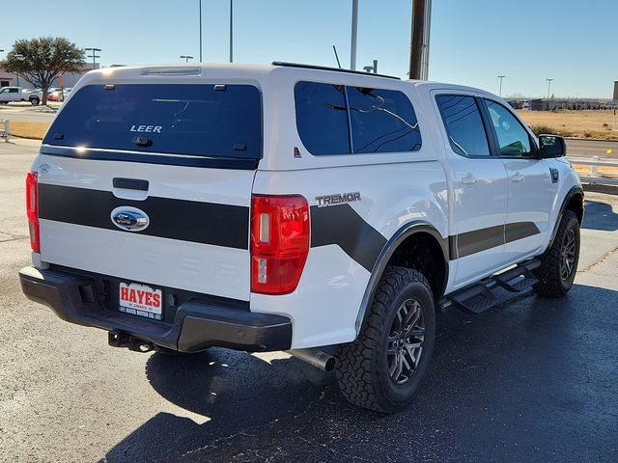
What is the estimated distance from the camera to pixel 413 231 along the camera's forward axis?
153 inches

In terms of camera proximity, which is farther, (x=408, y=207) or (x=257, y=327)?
(x=408, y=207)

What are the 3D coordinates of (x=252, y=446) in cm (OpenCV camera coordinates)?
(-30, 115, 347)

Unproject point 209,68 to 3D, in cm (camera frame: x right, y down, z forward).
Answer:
(-53, -87, 345)

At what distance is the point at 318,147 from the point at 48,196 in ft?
5.40

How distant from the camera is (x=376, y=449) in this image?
3479mm

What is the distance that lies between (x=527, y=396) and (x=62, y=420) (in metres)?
2.87

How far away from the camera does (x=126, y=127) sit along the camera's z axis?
3641 millimetres

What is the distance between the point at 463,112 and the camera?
15.9 feet

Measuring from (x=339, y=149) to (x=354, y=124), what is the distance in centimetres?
28

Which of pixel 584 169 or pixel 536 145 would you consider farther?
pixel 584 169

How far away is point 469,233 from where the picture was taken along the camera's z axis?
15.3 feet

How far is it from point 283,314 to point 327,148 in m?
0.93

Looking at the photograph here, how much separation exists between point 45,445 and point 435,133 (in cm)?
304

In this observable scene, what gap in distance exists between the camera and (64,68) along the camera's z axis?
61344 millimetres

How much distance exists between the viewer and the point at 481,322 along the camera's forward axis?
5762 millimetres

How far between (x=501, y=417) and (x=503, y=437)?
267 millimetres

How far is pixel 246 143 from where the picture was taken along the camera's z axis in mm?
3188

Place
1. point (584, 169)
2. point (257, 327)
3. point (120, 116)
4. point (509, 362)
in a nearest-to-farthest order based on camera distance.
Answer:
point (257, 327)
point (120, 116)
point (509, 362)
point (584, 169)

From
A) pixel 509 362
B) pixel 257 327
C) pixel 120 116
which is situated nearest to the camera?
pixel 257 327

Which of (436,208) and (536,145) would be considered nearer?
(436,208)

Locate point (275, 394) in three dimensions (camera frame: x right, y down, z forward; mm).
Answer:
(-213, 1039, 4137)

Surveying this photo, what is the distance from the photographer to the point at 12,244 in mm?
7809
